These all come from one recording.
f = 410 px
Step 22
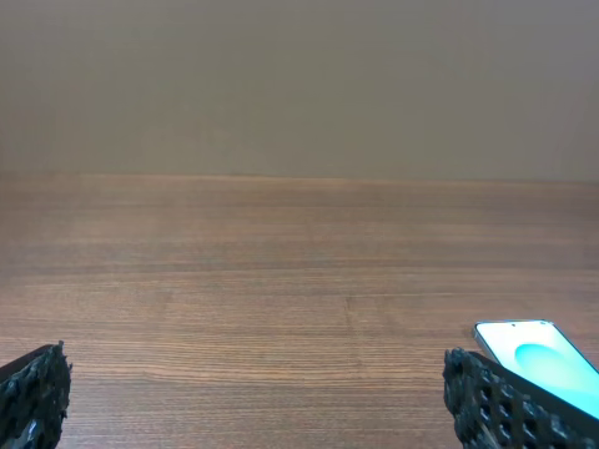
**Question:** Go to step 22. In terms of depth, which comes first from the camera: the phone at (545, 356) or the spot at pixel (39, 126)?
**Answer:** the phone at (545, 356)

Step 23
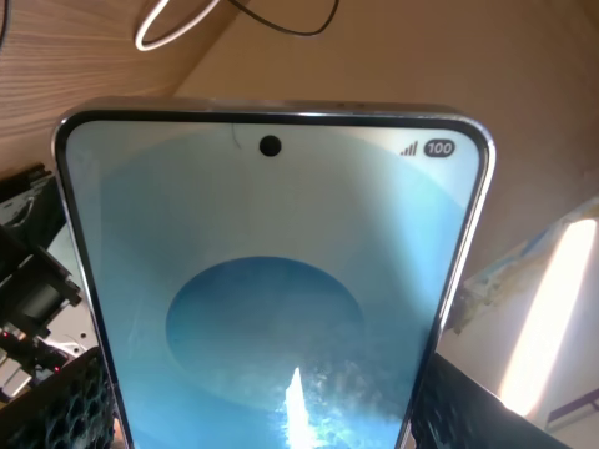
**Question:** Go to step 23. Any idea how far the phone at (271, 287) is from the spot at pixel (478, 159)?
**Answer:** about 4.1 centimetres

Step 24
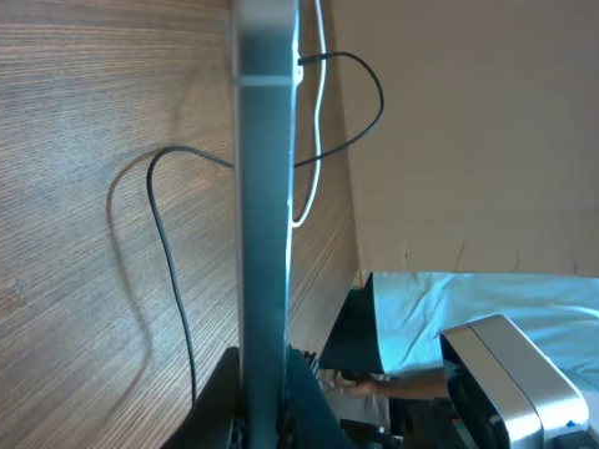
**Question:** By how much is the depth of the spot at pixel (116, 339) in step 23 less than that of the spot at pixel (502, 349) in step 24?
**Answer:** 5.8 centimetres

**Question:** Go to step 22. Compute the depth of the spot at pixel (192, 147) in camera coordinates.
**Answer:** about 59.7 centimetres

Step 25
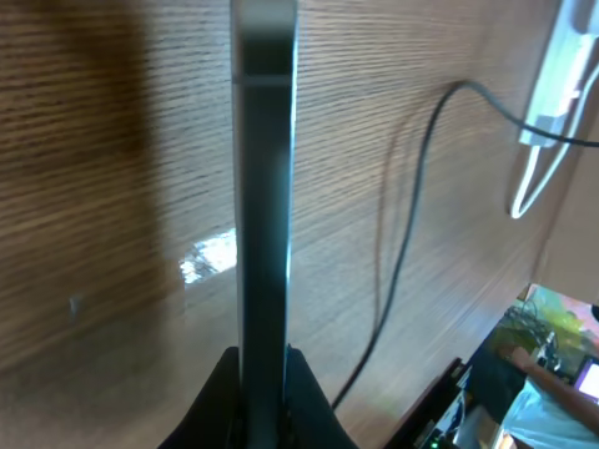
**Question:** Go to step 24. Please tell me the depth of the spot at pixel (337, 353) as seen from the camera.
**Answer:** about 100.2 centimetres

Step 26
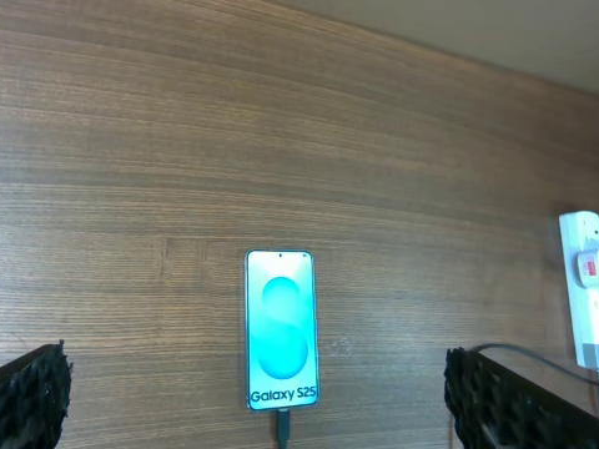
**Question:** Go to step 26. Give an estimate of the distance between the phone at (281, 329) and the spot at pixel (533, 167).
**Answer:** about 44.3 centimetres

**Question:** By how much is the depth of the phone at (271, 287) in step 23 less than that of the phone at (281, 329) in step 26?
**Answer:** 30.7 centimetres

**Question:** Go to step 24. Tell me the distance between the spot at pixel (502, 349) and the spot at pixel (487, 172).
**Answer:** about 78.5 centimetres

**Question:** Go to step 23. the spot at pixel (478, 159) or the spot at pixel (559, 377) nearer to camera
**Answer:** the spot at pixel (478, 159)

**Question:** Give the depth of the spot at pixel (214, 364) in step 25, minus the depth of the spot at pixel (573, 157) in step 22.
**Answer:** -47.3 centimetres

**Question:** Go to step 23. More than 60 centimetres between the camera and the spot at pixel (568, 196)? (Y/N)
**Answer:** Y

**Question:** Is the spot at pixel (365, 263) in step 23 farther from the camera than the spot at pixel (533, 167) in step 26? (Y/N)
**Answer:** N

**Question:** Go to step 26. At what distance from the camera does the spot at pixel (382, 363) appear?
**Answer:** about 43.0 centimetres

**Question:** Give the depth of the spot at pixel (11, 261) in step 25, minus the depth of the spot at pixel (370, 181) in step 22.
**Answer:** -53.0 centimetres

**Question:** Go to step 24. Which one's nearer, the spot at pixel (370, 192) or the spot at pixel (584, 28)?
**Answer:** the spot at pixel (584, 28)

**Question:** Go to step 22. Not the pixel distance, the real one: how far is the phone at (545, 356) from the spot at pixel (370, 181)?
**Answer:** about 35.4 centimetres

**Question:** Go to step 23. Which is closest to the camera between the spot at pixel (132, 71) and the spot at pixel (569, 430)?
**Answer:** the spot at pixel (132, 71)

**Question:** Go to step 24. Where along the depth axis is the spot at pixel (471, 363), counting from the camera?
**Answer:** about 13.5 centimetres

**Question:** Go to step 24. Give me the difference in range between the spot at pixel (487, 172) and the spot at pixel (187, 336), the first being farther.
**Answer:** about 46.5 centimetres

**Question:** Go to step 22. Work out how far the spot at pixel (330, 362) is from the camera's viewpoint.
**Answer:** about 31.9 centimetres

